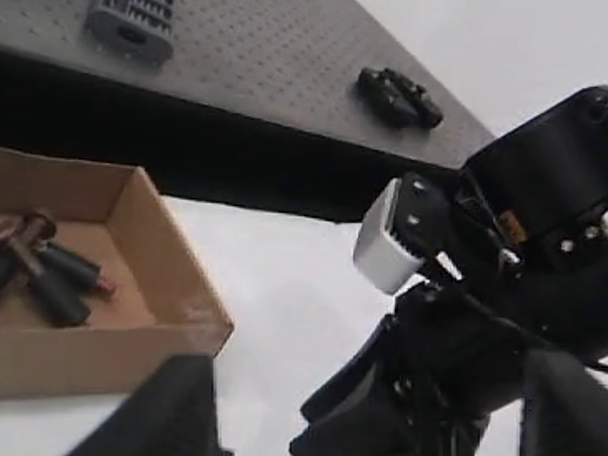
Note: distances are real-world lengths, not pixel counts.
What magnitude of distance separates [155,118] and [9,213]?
0.168m

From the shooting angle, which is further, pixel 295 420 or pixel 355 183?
pixel 355 183

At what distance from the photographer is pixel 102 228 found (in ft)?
1.779

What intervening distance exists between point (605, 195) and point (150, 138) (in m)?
0.425

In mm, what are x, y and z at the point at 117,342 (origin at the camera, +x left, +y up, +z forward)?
(90, -55, 410)

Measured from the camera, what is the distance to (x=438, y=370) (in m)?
0.335

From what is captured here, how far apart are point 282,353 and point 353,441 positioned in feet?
0.648

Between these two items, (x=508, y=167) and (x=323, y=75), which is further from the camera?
(x=323, y=75)

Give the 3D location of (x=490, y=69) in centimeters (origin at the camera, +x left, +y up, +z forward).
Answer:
(-24.5, 20.9, 105.8)

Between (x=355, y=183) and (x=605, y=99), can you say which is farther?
(x=355, y=183)

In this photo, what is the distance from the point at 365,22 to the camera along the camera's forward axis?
1162mm

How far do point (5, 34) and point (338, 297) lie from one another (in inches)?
11.87

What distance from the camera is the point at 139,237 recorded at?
518 mm

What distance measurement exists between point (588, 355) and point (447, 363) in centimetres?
5.5

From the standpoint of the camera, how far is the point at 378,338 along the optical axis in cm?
35.3

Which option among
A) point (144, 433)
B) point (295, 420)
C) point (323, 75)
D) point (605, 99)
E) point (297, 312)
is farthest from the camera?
point (323, 75)

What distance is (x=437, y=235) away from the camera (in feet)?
1.039

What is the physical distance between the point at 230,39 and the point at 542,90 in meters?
0.414

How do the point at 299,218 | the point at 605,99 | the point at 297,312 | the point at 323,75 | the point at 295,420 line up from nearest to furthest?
the point at 605,99 < the point at 295,420 < the point at 297,312 < the point at 299,218 < the point at 323,75

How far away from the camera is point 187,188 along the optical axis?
0.684 metres

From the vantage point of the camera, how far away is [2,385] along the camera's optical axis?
1.290 ft

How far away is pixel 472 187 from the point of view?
327mm

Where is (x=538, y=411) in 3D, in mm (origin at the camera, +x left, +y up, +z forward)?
(-31, -24, 107)
